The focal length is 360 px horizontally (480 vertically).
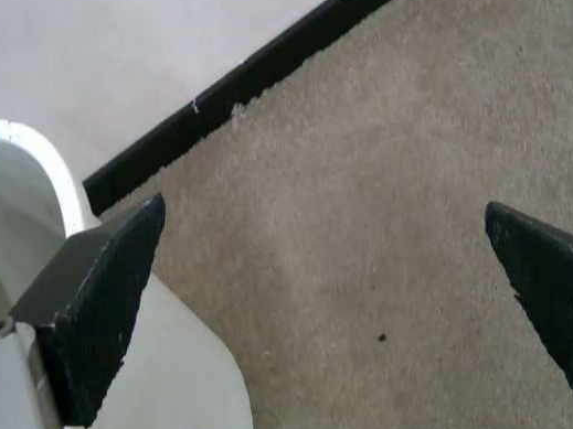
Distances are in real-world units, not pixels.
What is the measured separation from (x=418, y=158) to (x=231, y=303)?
0.837 ft

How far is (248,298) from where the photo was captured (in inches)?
16.63

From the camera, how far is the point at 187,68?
0.455m

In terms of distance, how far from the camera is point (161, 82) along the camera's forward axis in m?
0.452

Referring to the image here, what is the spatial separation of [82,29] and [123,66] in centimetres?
5.3

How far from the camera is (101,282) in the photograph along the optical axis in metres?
0.077

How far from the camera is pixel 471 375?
0.328 m

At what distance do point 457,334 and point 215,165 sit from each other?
336 mm

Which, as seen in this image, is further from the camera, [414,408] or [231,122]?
[231,122]

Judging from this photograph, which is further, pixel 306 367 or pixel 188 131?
pixel 188 131

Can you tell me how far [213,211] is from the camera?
1.571 ft

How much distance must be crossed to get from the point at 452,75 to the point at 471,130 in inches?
2.59

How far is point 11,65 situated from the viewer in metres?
0.370

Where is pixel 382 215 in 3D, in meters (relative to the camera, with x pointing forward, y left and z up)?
(0.408, -0.109, -0.001)

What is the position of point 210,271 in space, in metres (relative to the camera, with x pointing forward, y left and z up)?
(0.449, 0.096, -0.054)

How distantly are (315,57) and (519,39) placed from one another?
25.6 centimetres

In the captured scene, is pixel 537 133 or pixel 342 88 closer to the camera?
pixel 537 133

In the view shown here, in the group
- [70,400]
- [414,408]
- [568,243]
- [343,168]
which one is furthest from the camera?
[343,168]

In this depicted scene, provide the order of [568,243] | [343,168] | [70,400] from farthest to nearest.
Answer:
[343,168] > [568,243] > [70,400]

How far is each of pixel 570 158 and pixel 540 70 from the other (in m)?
0.092

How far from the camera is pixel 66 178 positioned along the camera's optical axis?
17.0 centimetres

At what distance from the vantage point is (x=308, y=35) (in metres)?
0.493

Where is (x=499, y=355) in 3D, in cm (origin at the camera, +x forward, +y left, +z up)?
(32.7, -19.3, -9.6)
